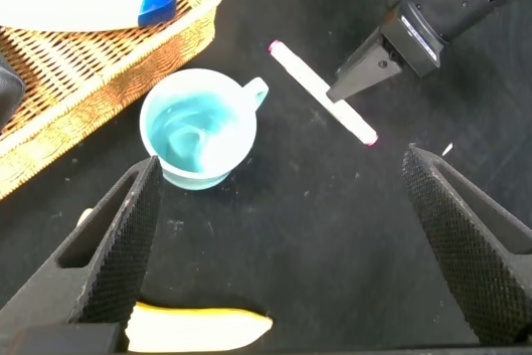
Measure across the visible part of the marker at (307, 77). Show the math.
Real size ≈ 15.5 cm
Edge pixels: (271, 43), (374, 142)
Size in the image = √((374 - 271)² + (142 - 43)²) = 143 px
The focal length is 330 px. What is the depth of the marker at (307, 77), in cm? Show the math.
Distance from the camera = focal length · real size / size in the image = 330 · 15.5 / 143 = 35.8 cm
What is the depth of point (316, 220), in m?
0.33
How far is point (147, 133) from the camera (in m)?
0.22
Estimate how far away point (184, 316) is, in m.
0.26
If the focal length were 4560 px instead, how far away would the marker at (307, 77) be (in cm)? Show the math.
Distance from the camera = focal length · real size / size in the image = 4560 · 15.5 / 143 = 494.3 cm
